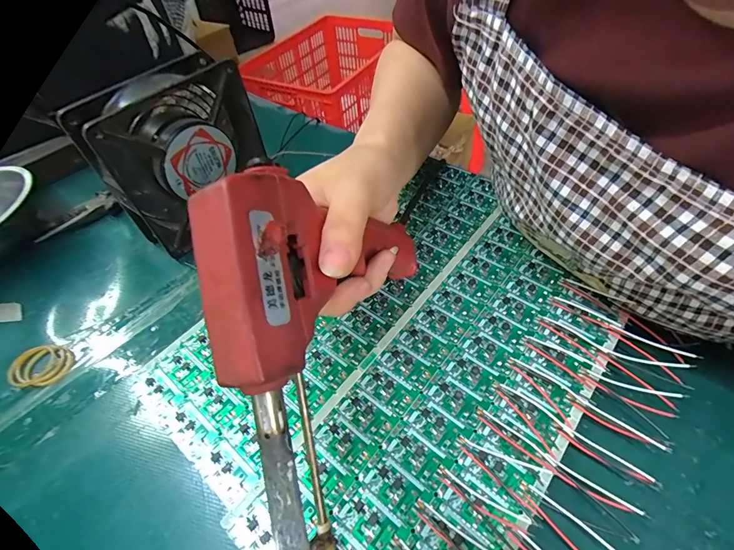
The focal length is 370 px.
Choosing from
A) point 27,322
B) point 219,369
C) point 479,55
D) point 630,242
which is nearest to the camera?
point 219,369

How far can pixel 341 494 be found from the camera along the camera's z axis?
0.617ft

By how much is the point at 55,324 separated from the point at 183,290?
8.9cm

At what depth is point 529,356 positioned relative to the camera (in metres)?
0.23

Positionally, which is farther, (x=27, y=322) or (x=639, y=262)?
(x=27, y=322)

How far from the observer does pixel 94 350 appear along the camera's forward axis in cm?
26.0

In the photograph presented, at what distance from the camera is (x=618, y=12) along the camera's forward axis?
16.2 cm

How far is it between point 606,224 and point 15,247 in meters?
0.42

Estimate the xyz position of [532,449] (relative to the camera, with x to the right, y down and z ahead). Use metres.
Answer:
(0.087, 0.091, 0.195)

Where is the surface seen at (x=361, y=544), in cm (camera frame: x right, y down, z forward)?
(-0.2, 12.6, 17.5)

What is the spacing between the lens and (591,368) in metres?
0.22

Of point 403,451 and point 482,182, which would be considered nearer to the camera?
point 403,451

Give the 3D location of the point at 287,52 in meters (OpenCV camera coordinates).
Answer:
(-0.348, -0.981, 1.640)

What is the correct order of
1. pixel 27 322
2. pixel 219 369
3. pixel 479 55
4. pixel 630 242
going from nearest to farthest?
pixel 219 369
pixel 630 242
pixel 479 55
pixel 27 322

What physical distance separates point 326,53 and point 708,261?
1.96 metres

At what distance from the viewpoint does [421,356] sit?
0.23 meters

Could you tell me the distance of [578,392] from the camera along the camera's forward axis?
21.2 cm

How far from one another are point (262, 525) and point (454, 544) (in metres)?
0.09

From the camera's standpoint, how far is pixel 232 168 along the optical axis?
31.9 centimetres

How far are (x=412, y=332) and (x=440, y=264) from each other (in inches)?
2.43

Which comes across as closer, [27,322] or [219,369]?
[219,369]

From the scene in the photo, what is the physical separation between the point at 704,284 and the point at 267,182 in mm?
192

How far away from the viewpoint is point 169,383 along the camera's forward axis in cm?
22.9
